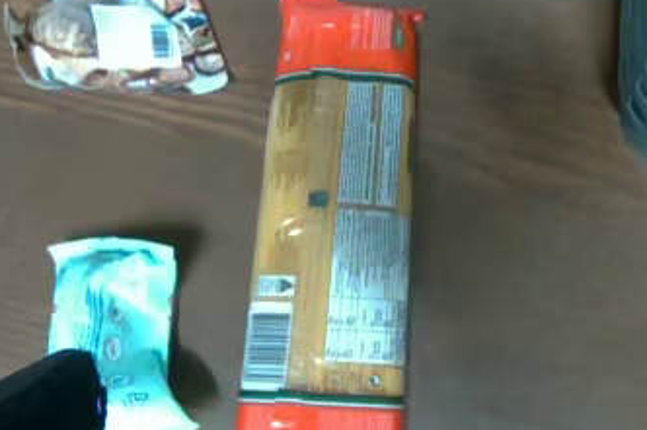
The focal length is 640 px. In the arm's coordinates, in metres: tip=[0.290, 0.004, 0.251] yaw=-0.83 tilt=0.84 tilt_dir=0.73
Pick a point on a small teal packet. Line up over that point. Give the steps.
Small teal packet: pixel (117, 341)
Going straight down, the gripper lands at: (396, 409)
Gap right in the picture ~ -0.144 m
Gap up in the picture ~ 0.031 m
Picture right, in the arm's axes = (cos(yaw), sin(yaw)) = (cos(-0.83), sin(-0.83)) = (0.675, -0.738)
Picture up, in the arm's axes = (-sin(yaw), cos(yaw)) = (0.738, 0.675)
Move = gap right * picture right + gap up * picture up = -0.144 * (0.675, -0.738) + 0.031 * (0.738, 0.675) = (-0.074, 0.127) m
New position = tip + move = (0.290, 0.004) + (-0.074, 0.127) = (0.216, 0.131) m
Distance to move = sqrt((-0.074)**2 + 0.127**2) = 0.147 m
Already lined up (within 0.02 m)? 0.147 >= 0.02, so no
